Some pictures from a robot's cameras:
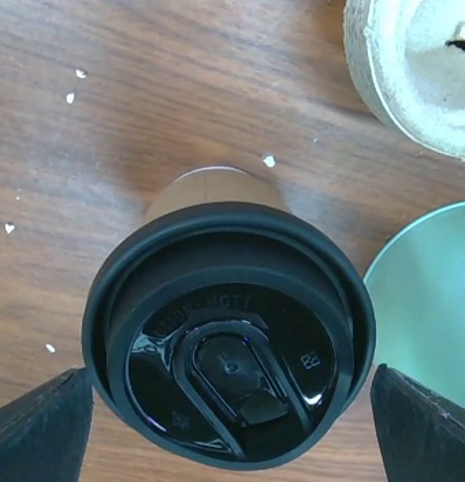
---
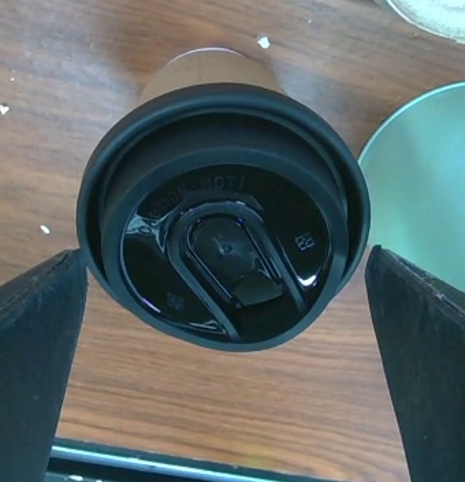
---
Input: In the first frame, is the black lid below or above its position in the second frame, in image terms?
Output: below
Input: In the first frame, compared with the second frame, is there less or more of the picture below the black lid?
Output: less
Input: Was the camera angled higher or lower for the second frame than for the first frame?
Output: lower
